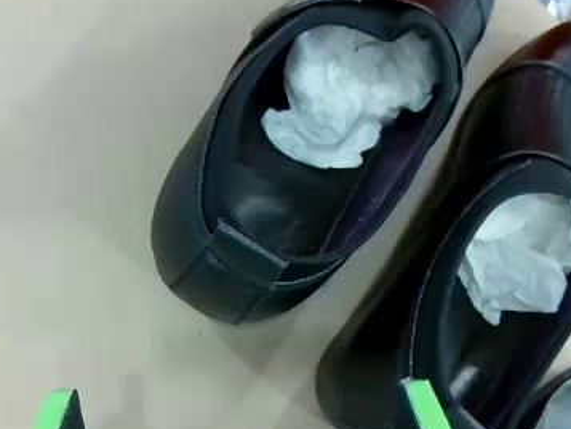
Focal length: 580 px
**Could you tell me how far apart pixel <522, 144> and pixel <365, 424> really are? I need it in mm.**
131

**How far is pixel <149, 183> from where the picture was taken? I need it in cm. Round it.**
26

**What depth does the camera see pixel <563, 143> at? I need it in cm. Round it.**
23

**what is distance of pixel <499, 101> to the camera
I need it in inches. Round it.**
11

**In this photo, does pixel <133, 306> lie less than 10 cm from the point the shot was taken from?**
no

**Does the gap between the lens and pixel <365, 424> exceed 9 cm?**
yes

